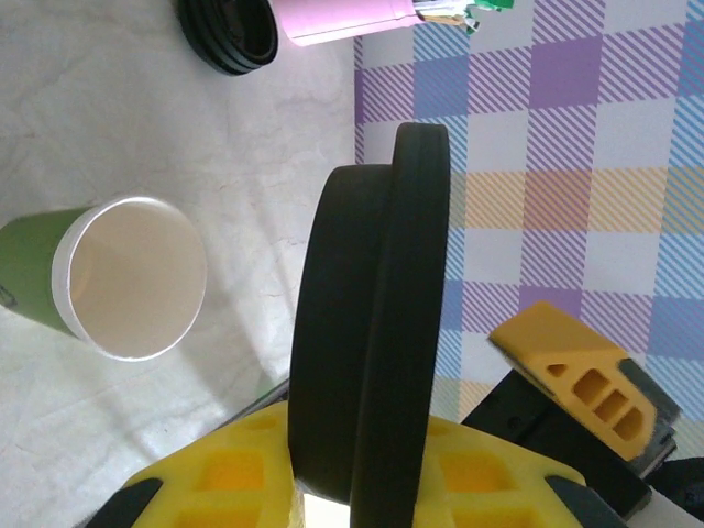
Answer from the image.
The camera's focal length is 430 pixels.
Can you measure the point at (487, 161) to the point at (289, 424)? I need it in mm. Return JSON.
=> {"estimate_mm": 665}
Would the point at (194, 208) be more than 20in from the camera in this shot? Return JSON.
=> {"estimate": false}
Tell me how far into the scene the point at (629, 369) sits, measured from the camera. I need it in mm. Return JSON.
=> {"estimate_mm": 135}
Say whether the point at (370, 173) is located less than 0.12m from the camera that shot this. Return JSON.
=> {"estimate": true}
